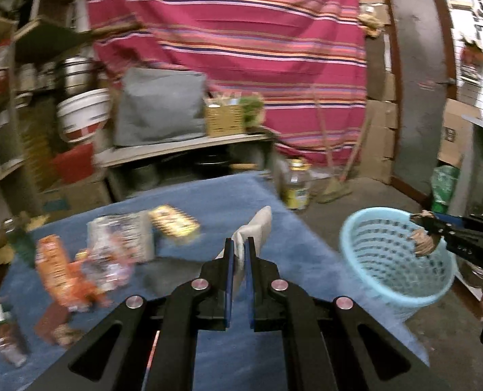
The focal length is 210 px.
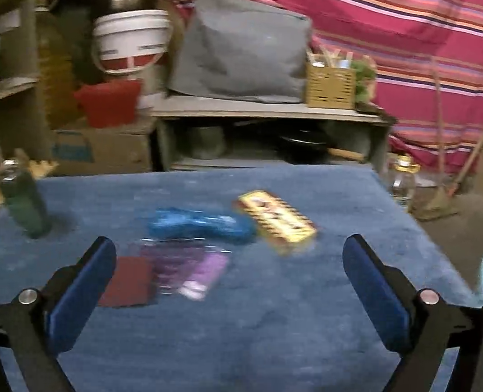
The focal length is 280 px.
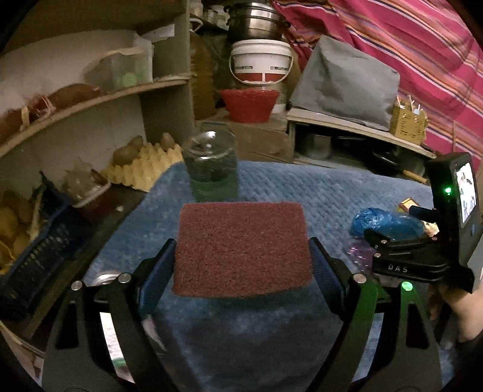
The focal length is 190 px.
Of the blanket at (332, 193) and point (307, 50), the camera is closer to the blanket at (332, 193).
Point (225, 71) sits 82 cm from the camera.
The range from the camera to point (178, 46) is 49 cm.
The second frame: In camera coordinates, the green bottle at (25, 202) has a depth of 29 cm.
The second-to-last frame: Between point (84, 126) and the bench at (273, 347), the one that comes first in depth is the bench at (273, 347).
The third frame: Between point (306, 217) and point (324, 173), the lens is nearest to point (306, 217).
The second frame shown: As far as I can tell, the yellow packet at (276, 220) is 38 cm from the camera.
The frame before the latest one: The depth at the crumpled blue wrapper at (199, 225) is 35 cm.
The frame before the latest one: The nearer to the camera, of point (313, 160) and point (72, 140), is point (72, 140).
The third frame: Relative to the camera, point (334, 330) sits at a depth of 13 cm.
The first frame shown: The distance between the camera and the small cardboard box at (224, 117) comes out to 85 cm.
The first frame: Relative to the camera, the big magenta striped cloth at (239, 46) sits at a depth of 99 cm.
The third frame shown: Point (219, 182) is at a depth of 19 cm.
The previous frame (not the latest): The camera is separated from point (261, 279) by 31 cm.
